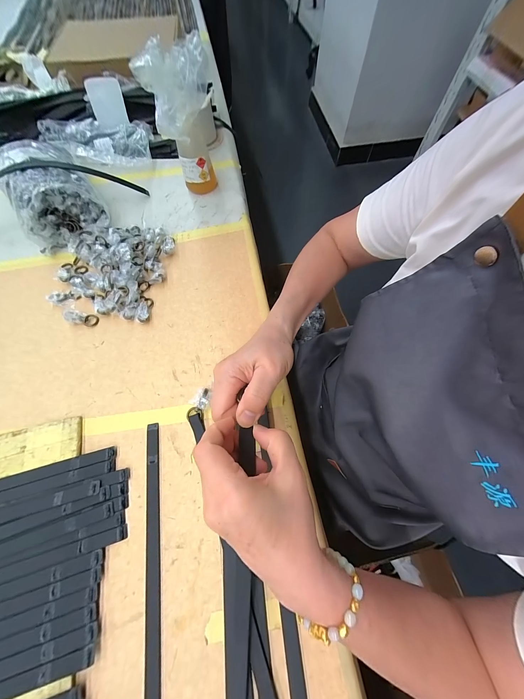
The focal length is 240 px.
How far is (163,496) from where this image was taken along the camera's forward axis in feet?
0.999

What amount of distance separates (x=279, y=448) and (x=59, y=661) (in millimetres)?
327

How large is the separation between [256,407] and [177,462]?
179mm

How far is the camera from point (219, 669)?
0.243m

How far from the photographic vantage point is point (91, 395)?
35.8cm

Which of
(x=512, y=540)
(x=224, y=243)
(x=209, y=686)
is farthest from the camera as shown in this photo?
(x=224, y=243)

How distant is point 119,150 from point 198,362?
1.850ft

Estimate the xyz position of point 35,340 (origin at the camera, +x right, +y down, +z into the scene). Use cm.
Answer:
(-37.3, -1.5, 39.4)

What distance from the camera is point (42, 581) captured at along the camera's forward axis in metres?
0.269

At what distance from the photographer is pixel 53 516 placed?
11.38 inches

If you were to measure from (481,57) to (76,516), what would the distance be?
217.3 cm

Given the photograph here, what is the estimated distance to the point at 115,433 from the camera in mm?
338

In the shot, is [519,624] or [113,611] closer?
[519,624]

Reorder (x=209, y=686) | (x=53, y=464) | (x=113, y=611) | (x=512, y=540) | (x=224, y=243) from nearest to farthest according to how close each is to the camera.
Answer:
(x=512, y=540) < (x=209, y=686) < (x=113, y=611) < (x=53, y=464) < (x=224, y=243)

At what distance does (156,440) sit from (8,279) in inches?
16.90

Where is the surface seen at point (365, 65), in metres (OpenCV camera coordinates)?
(0.631, -1.727, 1.459)

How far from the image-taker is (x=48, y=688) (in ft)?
0.783

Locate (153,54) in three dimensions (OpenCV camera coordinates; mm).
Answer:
(-153, -415, 338)

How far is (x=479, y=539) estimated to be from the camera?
0.200 meters

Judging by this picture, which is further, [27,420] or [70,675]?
[27,420]

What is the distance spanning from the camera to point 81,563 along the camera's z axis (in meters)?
0.276

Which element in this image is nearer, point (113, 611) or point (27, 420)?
point (113, 611)

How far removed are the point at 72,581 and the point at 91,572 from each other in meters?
0.020
